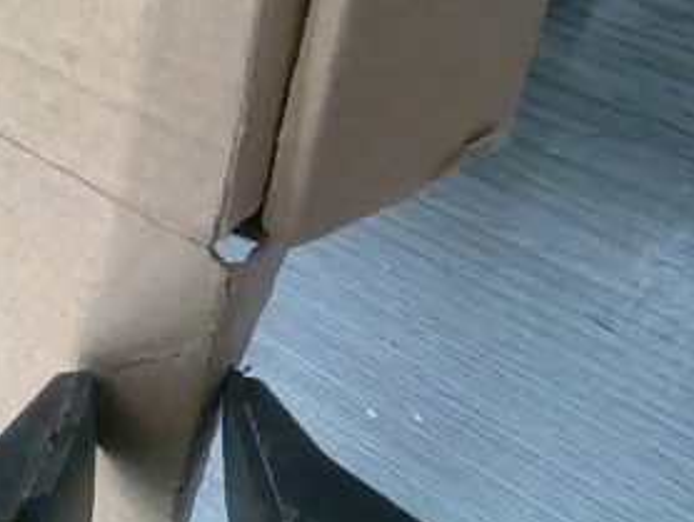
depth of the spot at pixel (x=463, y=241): 20 cm
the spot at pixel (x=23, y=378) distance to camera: 16 cm
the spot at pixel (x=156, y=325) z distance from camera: 13 cm
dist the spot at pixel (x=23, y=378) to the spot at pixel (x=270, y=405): 5 cm
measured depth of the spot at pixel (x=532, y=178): 19 cm
